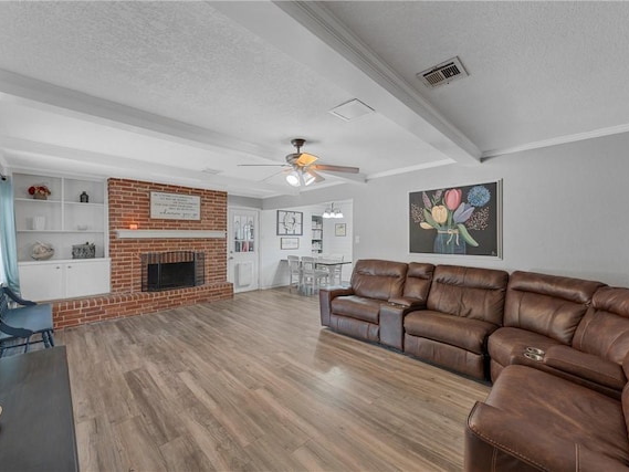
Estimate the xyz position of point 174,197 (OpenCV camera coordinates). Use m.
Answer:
(-2.63, -0.72, 5.42)

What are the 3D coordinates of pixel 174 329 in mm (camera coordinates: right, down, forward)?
(-1967, 1317, 4054)

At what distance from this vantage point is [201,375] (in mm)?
2740

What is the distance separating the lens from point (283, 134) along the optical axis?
284 centimetres

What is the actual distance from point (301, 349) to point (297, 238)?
4.85 meters

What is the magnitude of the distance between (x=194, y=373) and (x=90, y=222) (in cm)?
364

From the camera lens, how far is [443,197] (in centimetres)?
383

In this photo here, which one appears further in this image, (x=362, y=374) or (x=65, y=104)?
(x=362, y=374)

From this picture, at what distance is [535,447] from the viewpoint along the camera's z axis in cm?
116

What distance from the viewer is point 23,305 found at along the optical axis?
3.69m

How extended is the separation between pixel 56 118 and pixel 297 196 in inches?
161

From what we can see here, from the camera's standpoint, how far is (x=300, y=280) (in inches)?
271

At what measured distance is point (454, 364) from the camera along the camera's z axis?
9.15ft

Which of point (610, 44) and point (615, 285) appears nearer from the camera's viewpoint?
point (610, 44)

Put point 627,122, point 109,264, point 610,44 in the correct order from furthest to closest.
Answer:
point 109,264 → point 627,122 → point 610,44

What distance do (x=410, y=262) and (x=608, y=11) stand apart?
3183mm

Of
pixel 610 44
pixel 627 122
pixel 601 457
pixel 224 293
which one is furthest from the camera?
pixel 224 293

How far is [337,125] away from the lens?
8.60 ft

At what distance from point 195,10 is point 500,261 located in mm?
3693

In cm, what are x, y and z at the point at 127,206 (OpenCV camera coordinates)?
(-318, -51, 493)

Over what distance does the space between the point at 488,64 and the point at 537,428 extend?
74.1 inches

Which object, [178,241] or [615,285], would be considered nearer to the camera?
[615,285]

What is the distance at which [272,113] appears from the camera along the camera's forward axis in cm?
236
